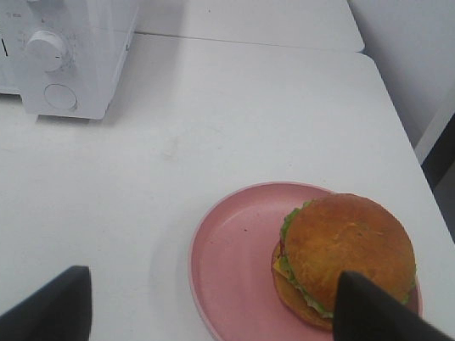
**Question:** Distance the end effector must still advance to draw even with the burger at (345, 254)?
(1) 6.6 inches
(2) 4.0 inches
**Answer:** (1)

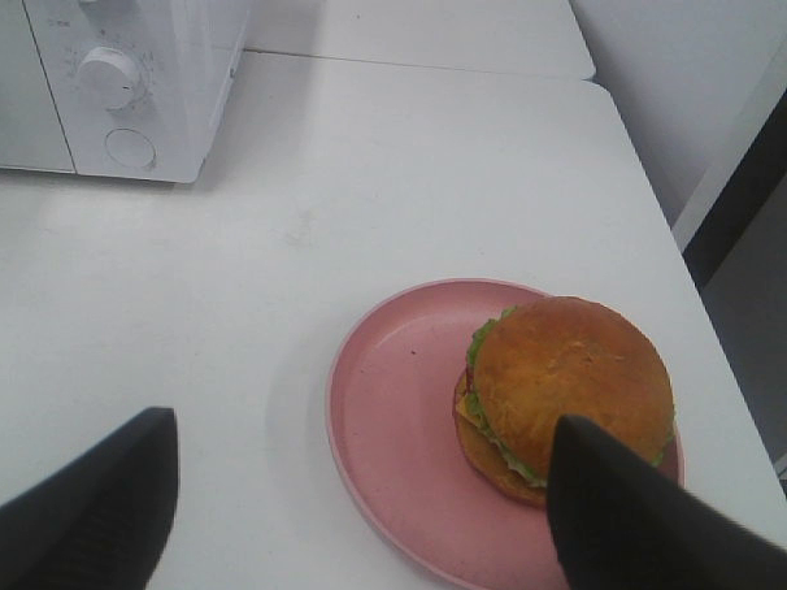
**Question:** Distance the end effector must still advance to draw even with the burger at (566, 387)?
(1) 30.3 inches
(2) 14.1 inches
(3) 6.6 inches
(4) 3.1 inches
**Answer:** (3)

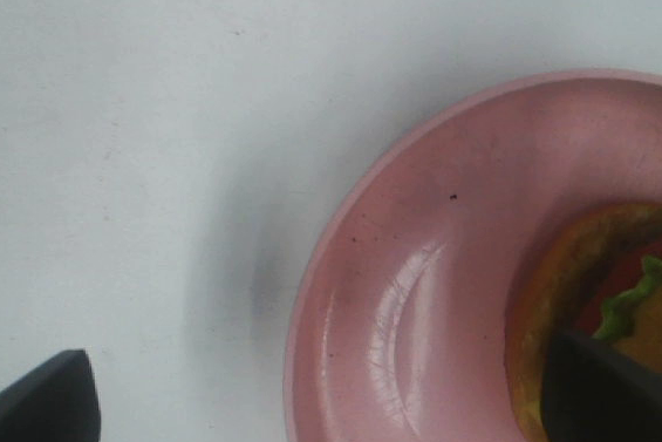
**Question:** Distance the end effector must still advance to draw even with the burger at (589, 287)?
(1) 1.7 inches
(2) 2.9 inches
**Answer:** (2)

